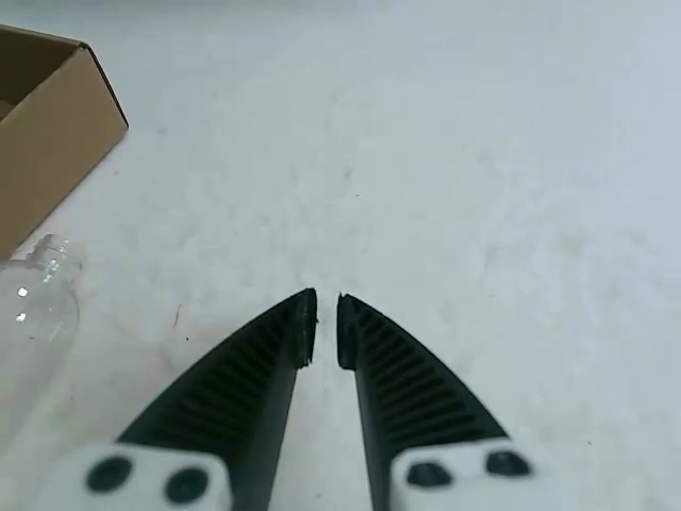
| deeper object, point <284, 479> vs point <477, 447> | point <284, 479> |
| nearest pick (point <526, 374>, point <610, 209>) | point <526, 374> |
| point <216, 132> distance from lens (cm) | 26.3 |
